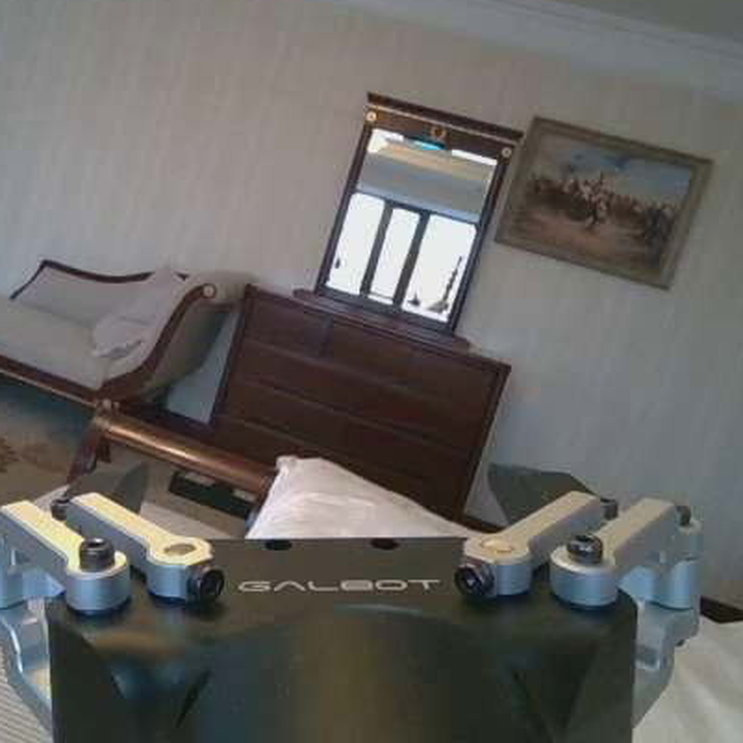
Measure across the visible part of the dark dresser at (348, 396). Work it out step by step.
True size ≈ 111.6 cm
Edge pixels: (229, 361), (485, 436)
Size in pixels = sqrt((485 - 229)^2 + (436 - 361)^2) = 267 px
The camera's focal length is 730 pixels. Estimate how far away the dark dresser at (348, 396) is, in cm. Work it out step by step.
Distance = focal length * true size / size in pixels = 730 * 111.6 / 267 = 305.1 cm
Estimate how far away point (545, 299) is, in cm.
336.6
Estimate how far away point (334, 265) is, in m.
3.504
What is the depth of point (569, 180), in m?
3.319
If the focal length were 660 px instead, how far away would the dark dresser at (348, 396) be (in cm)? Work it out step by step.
Distance = focal length * true size / size in pixels = 660 * 111.6 / 267 = 275.9 cm
